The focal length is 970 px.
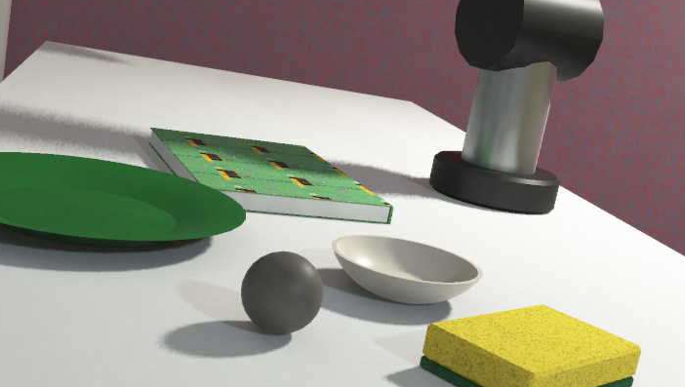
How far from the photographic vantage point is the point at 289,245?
67.6 centimetres

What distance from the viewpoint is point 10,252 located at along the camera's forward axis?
55.2cm

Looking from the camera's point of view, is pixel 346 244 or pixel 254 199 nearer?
pixel 346 244

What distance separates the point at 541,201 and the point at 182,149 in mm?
351

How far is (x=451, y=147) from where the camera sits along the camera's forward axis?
1309 mm

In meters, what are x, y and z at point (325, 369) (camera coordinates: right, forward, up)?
(-0.008, 0.467, -0.086)

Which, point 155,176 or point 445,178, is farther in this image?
point 445,178

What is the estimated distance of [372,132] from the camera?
1.315 metres

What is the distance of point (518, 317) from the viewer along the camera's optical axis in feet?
1.727

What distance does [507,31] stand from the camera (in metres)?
0.908

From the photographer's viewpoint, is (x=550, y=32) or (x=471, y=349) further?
(x=550, y=32)

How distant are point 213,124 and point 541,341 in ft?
2.306

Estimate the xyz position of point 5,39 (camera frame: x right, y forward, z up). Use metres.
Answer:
(-0.651, 1.887, 0.298)

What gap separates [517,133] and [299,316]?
20.21 inches

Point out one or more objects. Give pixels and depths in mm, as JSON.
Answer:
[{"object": "bowl", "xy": [405, 265], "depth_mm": 648}, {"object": "sponge", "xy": [529, 359], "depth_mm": 463}, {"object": "plate", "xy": [89, 200], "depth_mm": 680}, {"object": "ball", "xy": [282, 292], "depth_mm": 481}]

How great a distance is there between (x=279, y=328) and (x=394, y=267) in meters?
0.170

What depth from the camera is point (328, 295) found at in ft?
1.906

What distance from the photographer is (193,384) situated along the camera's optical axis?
16.71 inches
